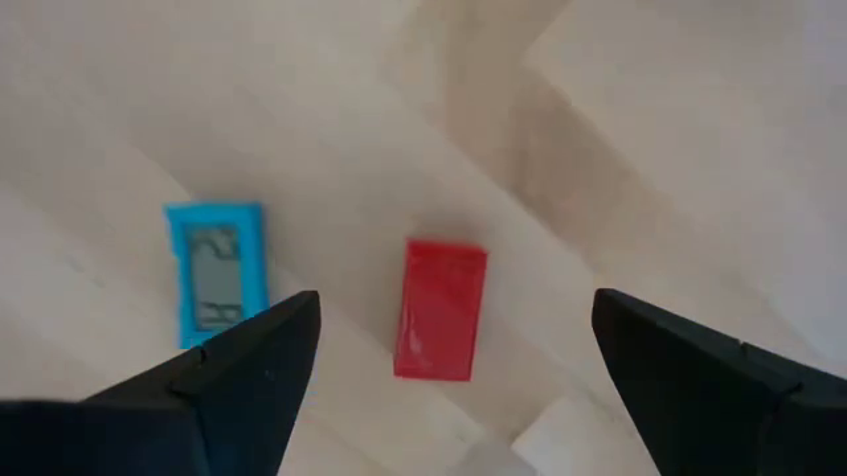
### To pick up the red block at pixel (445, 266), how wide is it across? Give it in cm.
3.3 centimetres

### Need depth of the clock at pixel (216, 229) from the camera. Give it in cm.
18.0 centimetres

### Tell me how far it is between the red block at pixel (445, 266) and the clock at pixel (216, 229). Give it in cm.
9.8 centimetres

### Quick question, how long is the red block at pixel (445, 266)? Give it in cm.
6.1 centimetres

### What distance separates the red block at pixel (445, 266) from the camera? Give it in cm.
18.5 centimetres

